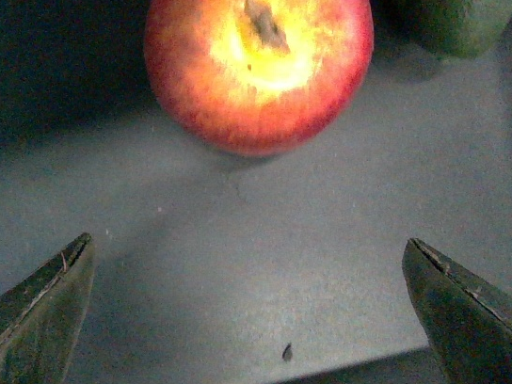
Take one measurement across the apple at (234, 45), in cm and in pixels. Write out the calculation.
Physical size ≈ 6.8 cm
Opposite edges: (144, 45), (372, 45)
Size in pixels = 372 − 144 = 228 px
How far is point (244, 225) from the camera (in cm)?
17.7
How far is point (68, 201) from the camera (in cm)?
17.2
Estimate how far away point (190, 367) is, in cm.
18.2
